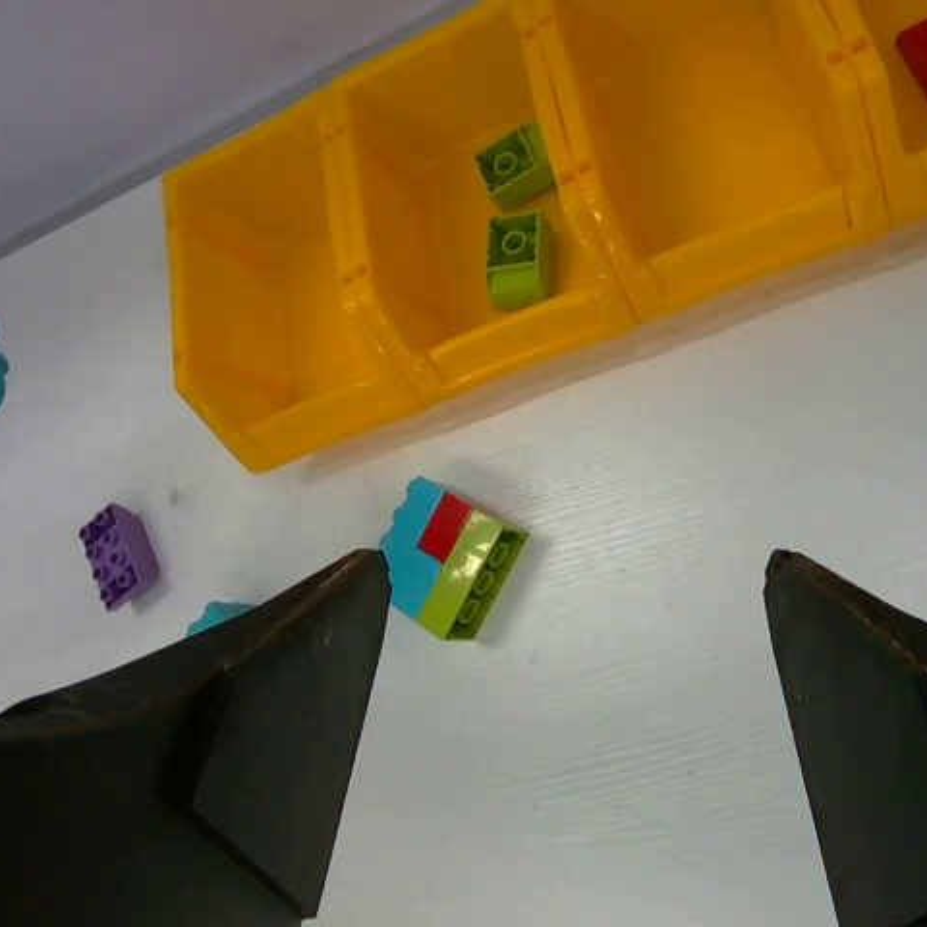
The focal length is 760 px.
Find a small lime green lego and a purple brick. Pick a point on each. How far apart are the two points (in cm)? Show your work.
Small lime green lego: at (516, 265), depth ≈ 40.0 cm
Purple brick: at (122, 561), depth ≈ 46.8 cm
Difference in the image plane ≈ 30.0 cm
Depth difference = 46.8 - 40.0 = 6.8 cm
Total distance = √(difference in the image plane² + depth difference²) = √(30.0² + 6.8²) = 30.8 cm
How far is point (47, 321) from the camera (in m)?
0.58
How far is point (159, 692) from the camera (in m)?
0.08
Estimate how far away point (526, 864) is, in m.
0.36
